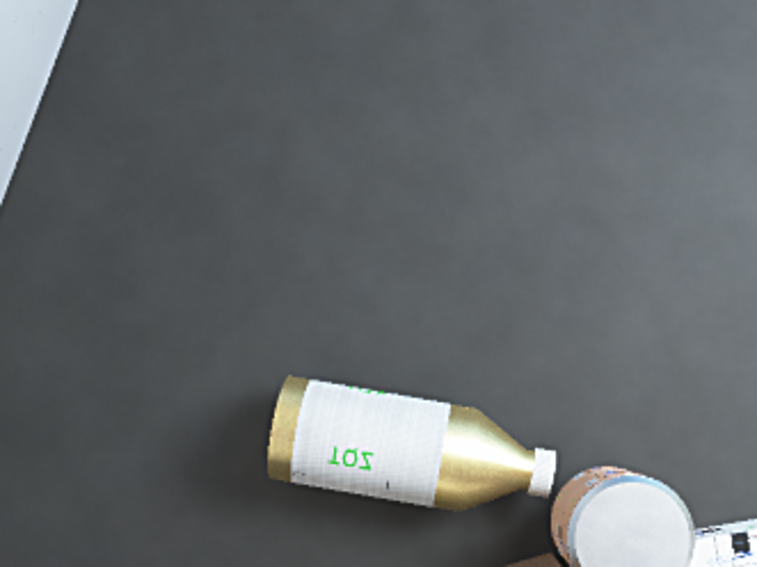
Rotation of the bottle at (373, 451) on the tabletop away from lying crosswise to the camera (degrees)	10°
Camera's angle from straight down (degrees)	8°
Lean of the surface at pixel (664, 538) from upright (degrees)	90°
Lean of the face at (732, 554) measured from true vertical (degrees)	90°
